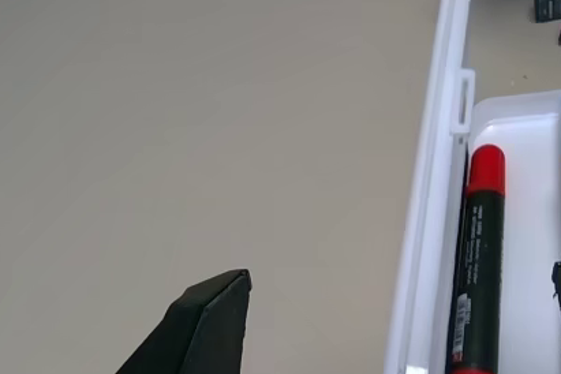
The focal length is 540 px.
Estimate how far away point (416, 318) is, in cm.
13.5
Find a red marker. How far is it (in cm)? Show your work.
Location: (478, 294)
Endpoints: (460, 269), (499, 271)
Apparent span = sqrt((499 - 460)^2 + (271 - 269)^2) = 39 px
Physical span ≈ 1.7 cm
Depth = focal length * physical span / apparent span = 540 * 1.7 / 39 = 23.5 cm
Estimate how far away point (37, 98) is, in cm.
46.4
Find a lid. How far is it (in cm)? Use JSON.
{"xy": [421, 305], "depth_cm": 13.6}
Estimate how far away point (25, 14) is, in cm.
59.0
